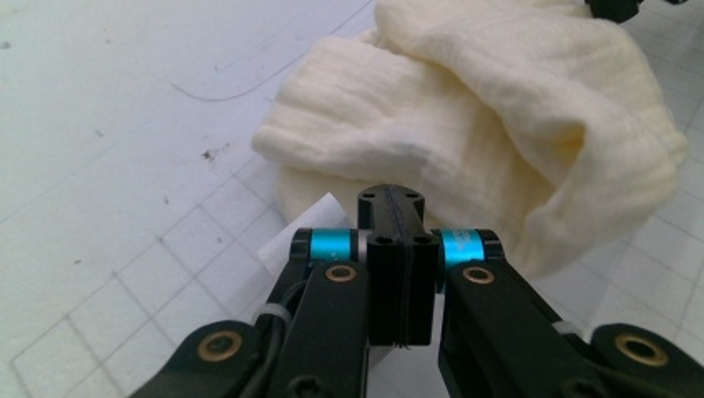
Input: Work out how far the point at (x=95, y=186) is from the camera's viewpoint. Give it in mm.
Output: about 158 millimeters
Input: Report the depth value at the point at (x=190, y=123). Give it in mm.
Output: about 176 millimeters
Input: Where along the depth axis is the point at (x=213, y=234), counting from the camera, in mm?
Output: about 146 millimeters
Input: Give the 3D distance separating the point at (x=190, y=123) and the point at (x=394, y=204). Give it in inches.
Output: about 5.0 inches
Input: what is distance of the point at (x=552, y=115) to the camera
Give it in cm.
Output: about 8.6 centimeters
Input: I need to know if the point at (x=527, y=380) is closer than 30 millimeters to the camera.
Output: no
